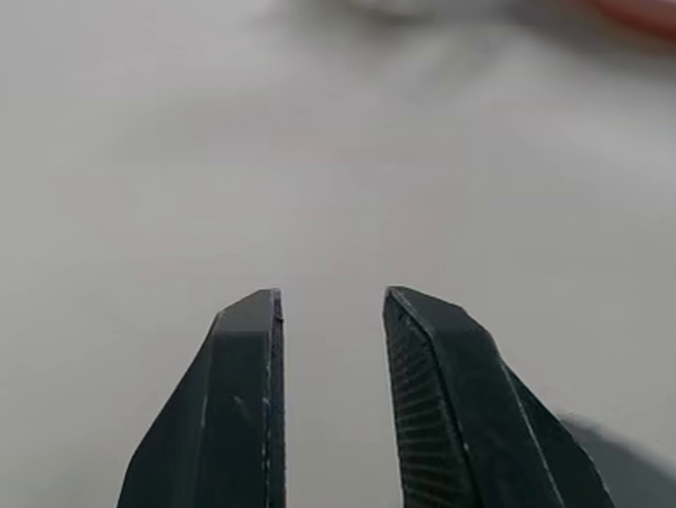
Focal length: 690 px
**what is distance of the spot at (x=260, y=314) to the camera
(A) 4.6 centimetres
(B) 2.5 centimetres
(C) 15.4 centimetres
(D) 8.4 centimetres**
(D)

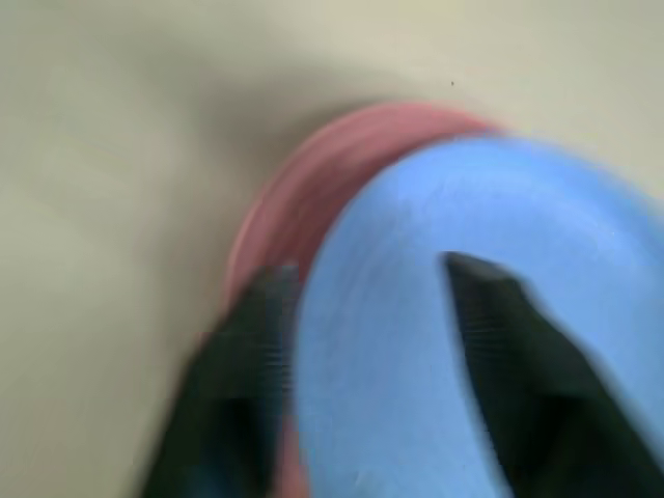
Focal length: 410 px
**what is distance of the spot at (x=521, y=213) to the camera
(A) 19.0 centimetres
(B) 75.0 centimetres
(C) 37.8 centimetres
(D) 149.0 centimetres**
(A)

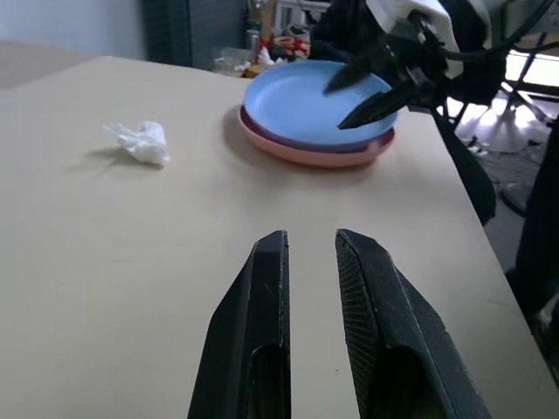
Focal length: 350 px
**what is distance of the spot at (x=341, y=268) to the camera
(A) 18.2 centimetres
(B) 9.3 centimetres**
(B)

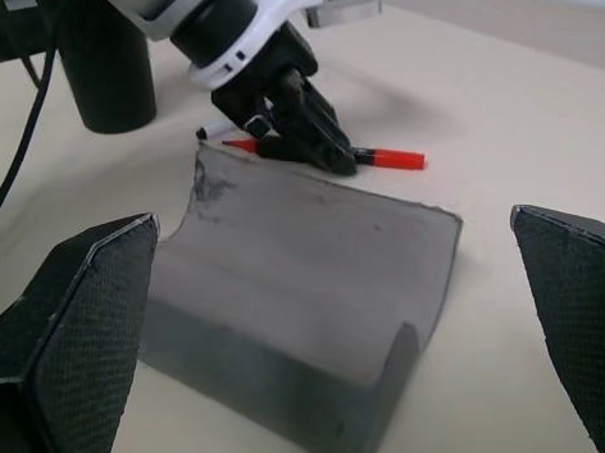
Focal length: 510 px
**what is distance of the spot at (x=286, y=346) to the camera
(A) 21.0 centimetres
(B) 99.7 centimetres
(C) 45.7 centimetres**
(A)

